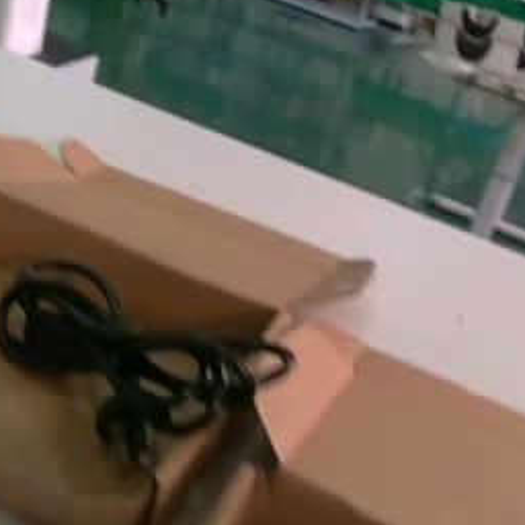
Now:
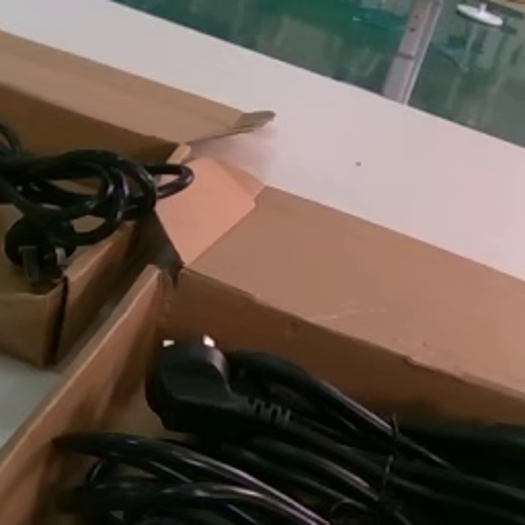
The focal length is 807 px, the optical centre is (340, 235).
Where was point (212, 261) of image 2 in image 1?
[309, 456]
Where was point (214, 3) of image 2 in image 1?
[311, 111]
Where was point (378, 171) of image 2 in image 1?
[482, 327]
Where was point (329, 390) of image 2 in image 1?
out of view
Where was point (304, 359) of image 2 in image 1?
out of view
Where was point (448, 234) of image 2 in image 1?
out of view
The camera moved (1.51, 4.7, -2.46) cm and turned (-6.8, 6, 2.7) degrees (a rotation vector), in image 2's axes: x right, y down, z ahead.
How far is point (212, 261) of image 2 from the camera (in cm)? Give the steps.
Same point in image 1: (309, 456)
Lens distortion: small
Without the rotation = (309, 456) rotated by (6.8, -6, -2.7) degrees = (234, 360)
Shift in y = 360 - 261 = 99 px
Pixels from centre = 360 - 235 = 125 px
Depth = (focal length * move down - pixels from centre * move ahead) / shift = (807 * 4.7 - 125 * (-2.46)) / 99 = (3792.9 - (-307.5)) / 99 = 4100.4 / 99 = 41.4 cm
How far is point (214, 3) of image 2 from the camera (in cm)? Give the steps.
Same point in image 1: (311, 111)
Lens distortion: small
Without the rotation = (311, 111) rotated by (6.8, -6, -2.7) degrees = (215, 12)
Shift in y = 12 - 3 = 9 px, too small to triangulate
Depth by eye ≈ 330.0 cm
